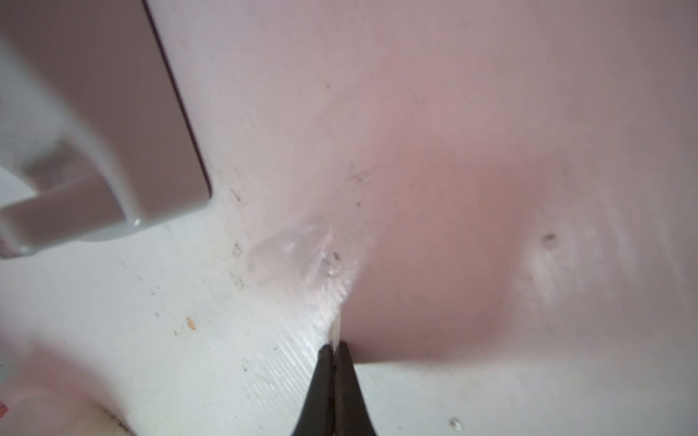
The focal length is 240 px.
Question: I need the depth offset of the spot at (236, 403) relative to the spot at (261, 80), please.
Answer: 75 mm

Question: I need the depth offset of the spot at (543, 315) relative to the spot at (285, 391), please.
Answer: -56 mm

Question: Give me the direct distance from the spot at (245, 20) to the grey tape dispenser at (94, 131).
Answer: 45 mm

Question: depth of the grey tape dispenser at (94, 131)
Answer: 59 mm

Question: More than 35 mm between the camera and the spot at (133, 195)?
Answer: yes

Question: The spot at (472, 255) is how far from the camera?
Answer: 67 mm

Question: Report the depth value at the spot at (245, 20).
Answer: 64 mm

